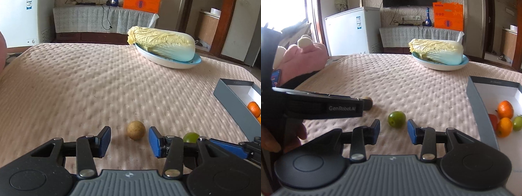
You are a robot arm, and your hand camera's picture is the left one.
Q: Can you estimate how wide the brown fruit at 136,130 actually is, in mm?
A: Best guess: 24 millimeters.
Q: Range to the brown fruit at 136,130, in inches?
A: Roughly 6.6 inches.
